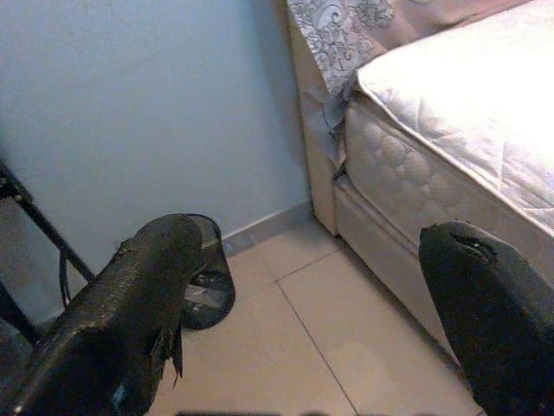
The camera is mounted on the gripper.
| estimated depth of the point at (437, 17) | 84.5 cm |
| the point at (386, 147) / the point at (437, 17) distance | 37.1 cm |
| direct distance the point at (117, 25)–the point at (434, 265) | 85.8 cm |
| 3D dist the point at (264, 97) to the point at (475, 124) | 52.8 cm |
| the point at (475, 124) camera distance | 58.8 cm |
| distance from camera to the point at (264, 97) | 93.5 cm |
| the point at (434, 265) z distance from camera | 9.2 cm |
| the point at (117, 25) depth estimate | 74.4 cm |
